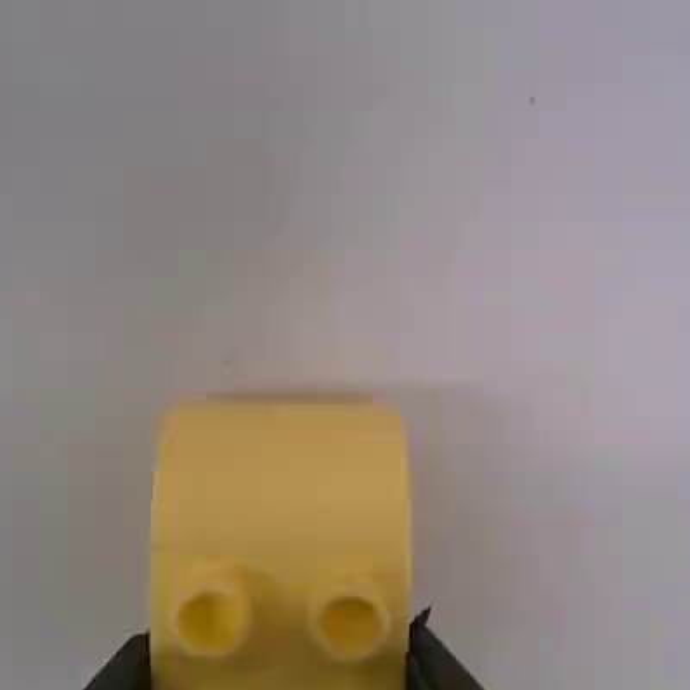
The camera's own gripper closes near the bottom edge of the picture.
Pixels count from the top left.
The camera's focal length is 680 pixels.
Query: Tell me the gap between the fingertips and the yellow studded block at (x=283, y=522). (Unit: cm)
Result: 2.5 cm in a straight line.
